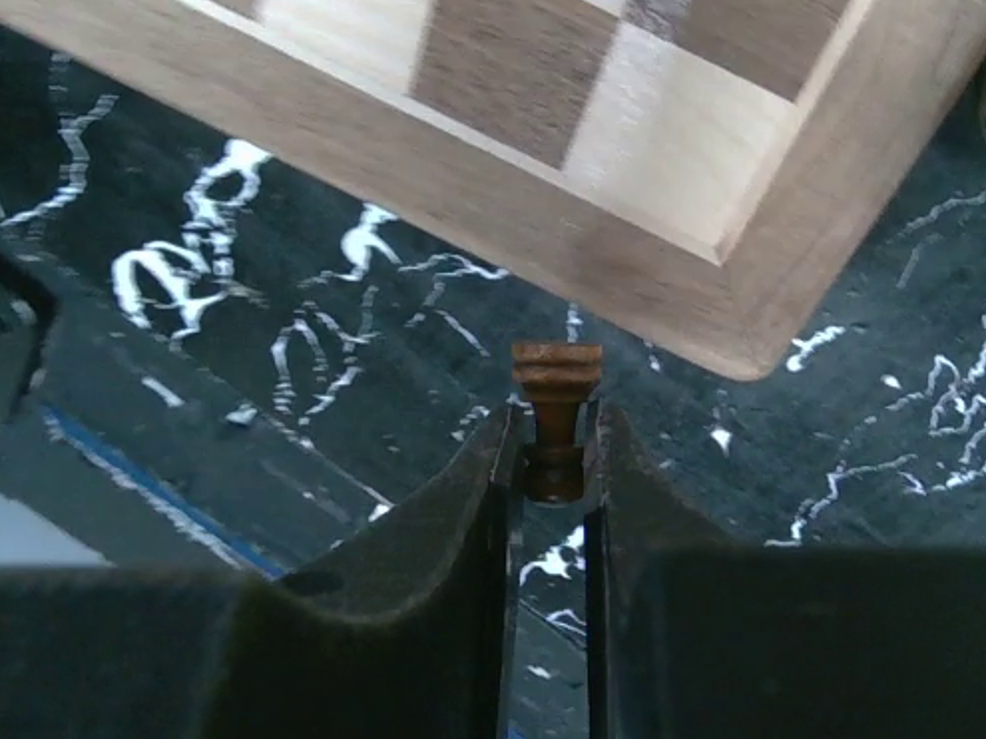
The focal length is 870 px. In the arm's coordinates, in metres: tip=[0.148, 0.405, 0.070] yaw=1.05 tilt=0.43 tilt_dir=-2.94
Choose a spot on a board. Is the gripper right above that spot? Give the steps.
Board: at (614, 44)
Where the gripper would land: (632, 279)
Offset right in the image ≈ 0.003 m
Offset up in the image ≈ 0.058 m
Image right, in the arm's axes = (cos(yaw), sin(yaw)) = (cos(1.05), sin(1.05)) = (0.498, 0.867)
Image up, in the arm's axes = (-sin(yaw), cos(yaw)) = (-0.867, 0.498)
Move = offset right · image right + offset up · image up = 0.003 · (0.498, 0.867) + 0.058 · (-0.867, 0.498) = (-0.049, 0.031) m
Target = tip + move = (0.148, 0.405) + (-0.049, 0.031) = (0.099, 0.436) m
Distance to move = √((-0.049)² + 0.031²) = 0.058 m
Lined up (within 0.02 m)? 0.058 ≥ 0.02, so no
